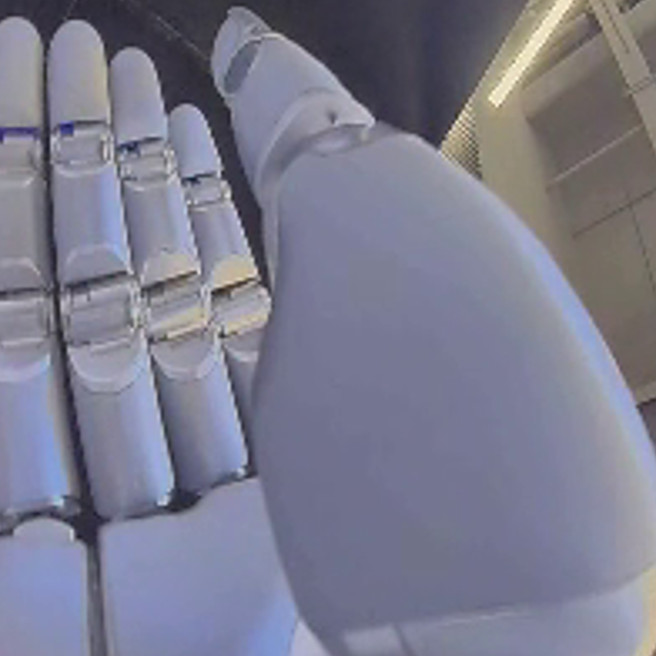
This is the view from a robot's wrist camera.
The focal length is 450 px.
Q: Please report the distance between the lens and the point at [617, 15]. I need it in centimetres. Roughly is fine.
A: 213
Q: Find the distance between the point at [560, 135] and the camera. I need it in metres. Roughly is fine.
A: 2.67
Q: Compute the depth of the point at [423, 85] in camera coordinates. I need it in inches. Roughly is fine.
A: 50
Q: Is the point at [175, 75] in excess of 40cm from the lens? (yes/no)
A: Yes
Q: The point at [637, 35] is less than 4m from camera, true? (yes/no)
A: Yes
